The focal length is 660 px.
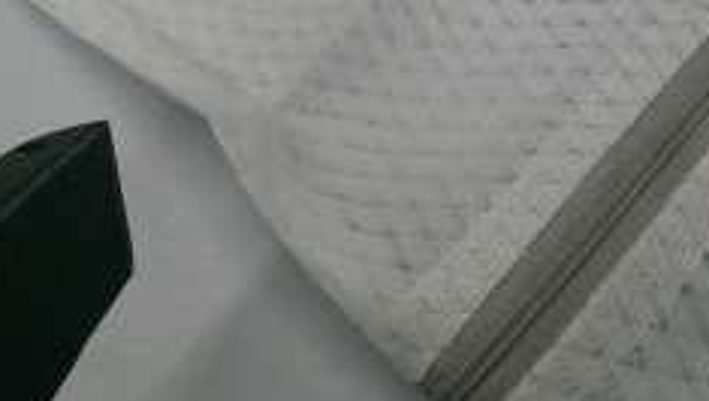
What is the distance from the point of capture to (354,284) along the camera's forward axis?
0.12 m

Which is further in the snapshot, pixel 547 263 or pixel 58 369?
pixel 547 263

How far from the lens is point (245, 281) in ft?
0.42

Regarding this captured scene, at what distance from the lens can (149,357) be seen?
126 millimetres

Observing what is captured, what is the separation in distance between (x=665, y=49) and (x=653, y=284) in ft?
0.17

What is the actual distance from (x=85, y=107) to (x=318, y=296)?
7.1 cm

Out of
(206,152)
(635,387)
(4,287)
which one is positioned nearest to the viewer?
(4,287)

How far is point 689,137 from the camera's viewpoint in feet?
0.41

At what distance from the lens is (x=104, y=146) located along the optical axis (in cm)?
9.1

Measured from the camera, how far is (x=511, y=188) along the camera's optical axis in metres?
0.12

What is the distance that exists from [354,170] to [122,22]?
7.1 centimetres

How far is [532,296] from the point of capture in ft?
0.39

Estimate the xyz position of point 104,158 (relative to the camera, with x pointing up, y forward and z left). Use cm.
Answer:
(0.6, 9.1, 3.4)

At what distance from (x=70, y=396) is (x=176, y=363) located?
21 mm

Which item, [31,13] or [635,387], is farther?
[31,13]

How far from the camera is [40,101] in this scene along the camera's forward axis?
15.3cm

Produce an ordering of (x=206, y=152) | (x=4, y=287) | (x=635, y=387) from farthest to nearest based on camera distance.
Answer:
(x=206, y=152), (x=635, y=387), (x=4, y=287)

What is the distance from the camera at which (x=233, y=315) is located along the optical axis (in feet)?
0.42

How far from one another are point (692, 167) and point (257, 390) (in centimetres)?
9.1

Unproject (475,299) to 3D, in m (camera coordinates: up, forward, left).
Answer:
(-0.018, 0.118, -0.022)

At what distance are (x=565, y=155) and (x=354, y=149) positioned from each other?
0.04 metres

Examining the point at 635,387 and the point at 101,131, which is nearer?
the point at 101,131

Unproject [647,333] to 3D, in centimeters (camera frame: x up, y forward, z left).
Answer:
(-2.3, 11.3, -5.1)
